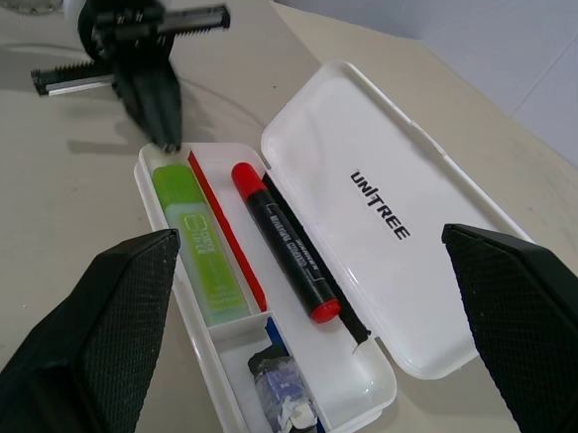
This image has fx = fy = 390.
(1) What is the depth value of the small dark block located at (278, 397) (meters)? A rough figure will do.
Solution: 0.17
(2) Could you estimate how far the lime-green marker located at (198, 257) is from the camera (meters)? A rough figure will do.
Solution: 0.21
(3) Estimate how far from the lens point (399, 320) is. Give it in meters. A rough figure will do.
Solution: 0.21
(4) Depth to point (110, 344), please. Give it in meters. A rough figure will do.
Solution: 0.06
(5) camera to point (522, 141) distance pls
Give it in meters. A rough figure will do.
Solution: 0.65
